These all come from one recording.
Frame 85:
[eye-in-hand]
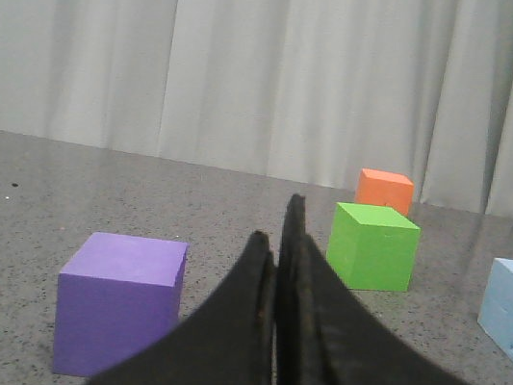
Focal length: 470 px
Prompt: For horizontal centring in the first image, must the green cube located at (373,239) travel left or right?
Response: Left.

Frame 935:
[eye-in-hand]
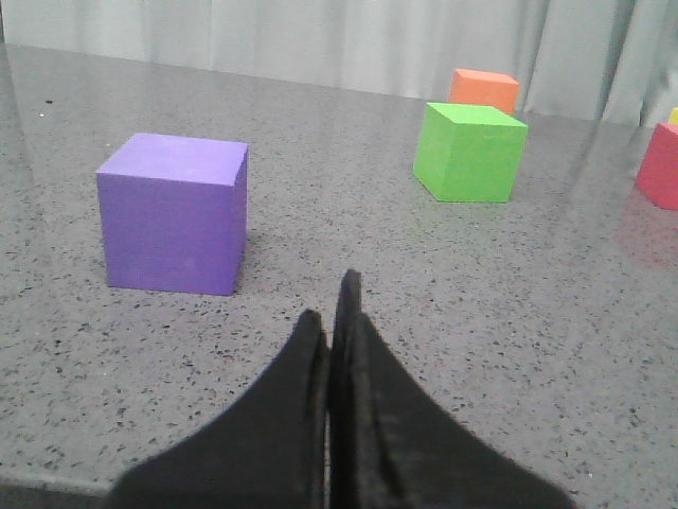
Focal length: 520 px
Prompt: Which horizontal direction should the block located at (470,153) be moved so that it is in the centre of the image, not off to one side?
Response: Left.

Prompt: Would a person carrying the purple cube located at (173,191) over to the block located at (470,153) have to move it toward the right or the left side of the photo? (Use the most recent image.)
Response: Right.

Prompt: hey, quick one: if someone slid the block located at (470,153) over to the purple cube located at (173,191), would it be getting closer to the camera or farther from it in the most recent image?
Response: Closer.

